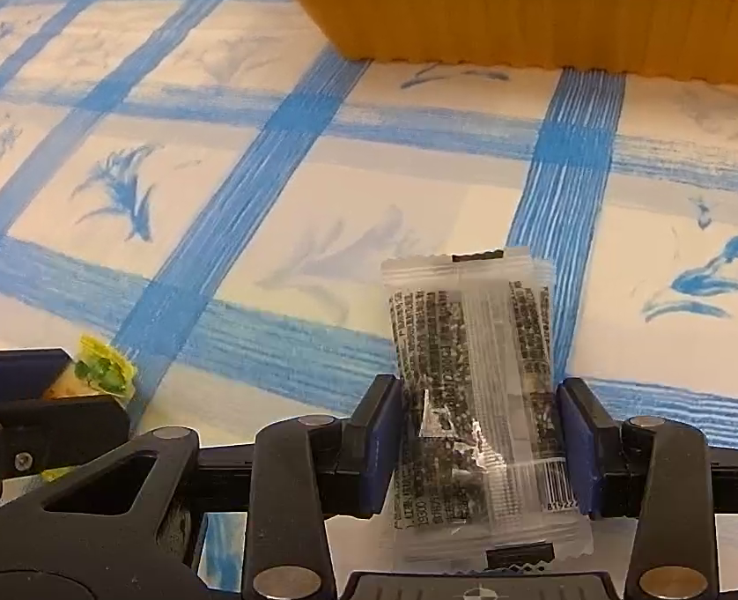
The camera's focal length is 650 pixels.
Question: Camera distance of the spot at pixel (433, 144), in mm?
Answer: About 248 mm.

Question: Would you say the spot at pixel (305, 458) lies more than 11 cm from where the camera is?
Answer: No

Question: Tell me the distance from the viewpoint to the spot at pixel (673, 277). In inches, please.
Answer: Approximately 7 in.

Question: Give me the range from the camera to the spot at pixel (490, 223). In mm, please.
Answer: Maybe 218 mm.

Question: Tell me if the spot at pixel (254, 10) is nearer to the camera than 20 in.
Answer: Yes

